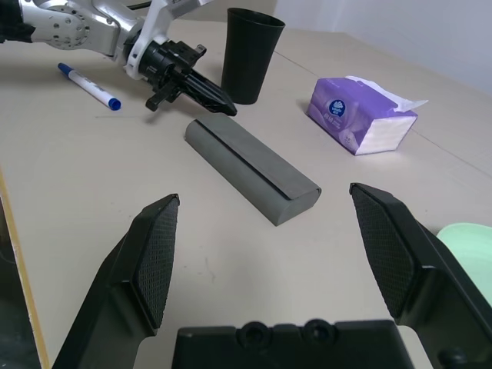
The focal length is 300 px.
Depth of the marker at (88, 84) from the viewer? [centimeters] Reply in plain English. The marker at (88, 84) lies at roughly 38.5 centimeters from the camera.
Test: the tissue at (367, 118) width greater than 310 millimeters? no
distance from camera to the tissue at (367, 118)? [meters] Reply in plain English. From where the picture was taken, the tissue at (367, 118) is about 0.390 meters away.
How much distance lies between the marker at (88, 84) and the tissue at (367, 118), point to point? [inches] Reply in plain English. The estimated distance from the tissue at (367, 118) to the marker at (88, 84) is 14.3 inches.
